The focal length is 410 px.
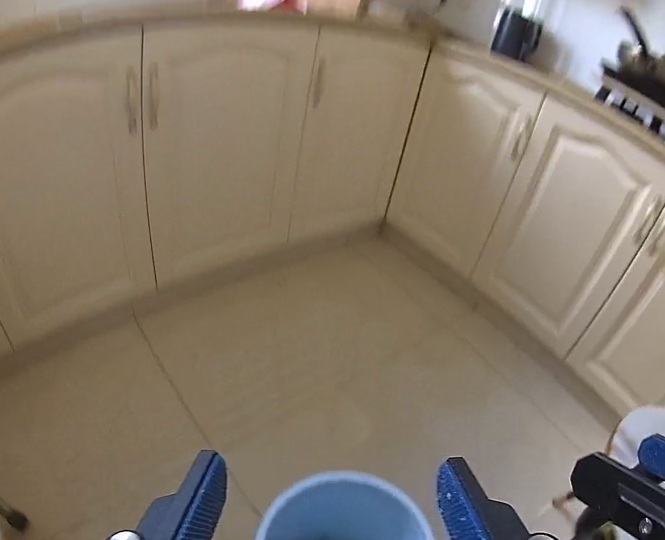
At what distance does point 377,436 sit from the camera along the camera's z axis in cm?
97.4

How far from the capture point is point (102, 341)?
1.031 metres

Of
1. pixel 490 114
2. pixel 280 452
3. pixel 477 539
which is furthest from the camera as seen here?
pixel 490 114

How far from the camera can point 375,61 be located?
1023 mm

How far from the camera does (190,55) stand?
0.717 meters

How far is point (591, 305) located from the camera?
40.68 inches

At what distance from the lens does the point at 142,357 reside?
102.3 cm

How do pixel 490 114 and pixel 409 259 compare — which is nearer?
pixel 490 114

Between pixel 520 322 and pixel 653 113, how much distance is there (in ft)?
2.596

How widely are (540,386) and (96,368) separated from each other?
4.197 ft

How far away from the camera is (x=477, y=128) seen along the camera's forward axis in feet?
3.852

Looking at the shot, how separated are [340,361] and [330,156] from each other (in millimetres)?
564

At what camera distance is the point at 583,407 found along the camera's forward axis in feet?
3.634

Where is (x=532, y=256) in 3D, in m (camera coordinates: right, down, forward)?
(0.583, -0.057, 1.156)

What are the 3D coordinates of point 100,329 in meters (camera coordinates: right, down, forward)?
(-0.631, 0.141, 1.035)

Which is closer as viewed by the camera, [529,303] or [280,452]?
[280,452]

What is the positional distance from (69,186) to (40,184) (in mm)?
65

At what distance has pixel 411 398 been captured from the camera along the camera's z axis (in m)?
1.079

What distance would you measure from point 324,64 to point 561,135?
62.5 cm

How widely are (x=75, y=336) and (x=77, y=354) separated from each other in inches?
1.98

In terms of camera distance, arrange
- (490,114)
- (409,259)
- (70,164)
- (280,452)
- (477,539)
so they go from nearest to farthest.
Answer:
(477,539) → (70,164) → (280,452) → (490,114) → (409,259)

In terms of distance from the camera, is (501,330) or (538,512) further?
(501,330)

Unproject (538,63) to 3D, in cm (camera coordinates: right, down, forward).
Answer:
(82.0, -87.6, 144.1)
